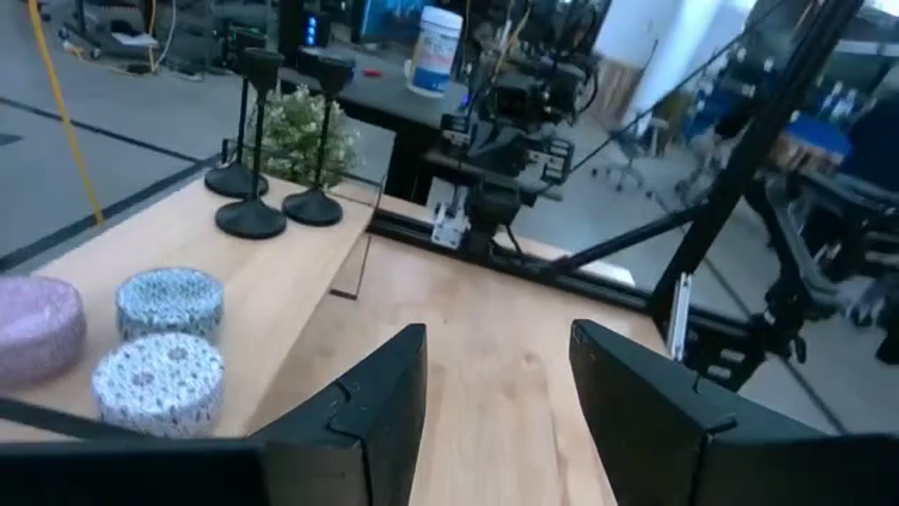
<question>How far is the black candle stick holder at column 247, row 219 from the end of the gripper fingers? Tell me briefly.</question>
<answer>Roughly 16.1 in.</answer>
